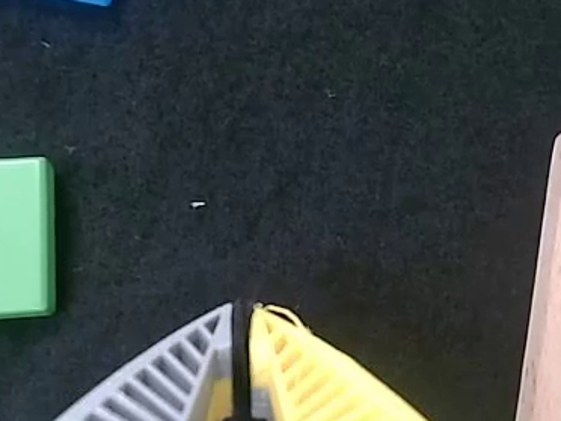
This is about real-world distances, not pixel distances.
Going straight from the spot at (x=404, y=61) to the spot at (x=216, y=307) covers 0.078 m.
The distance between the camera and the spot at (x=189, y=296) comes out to 0.158 m.
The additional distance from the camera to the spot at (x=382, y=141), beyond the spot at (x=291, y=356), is 0.050 m.
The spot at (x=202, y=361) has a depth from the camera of 0.116 m.
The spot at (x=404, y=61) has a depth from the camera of 0.176 m.
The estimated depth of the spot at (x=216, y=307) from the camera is 0.158 m.
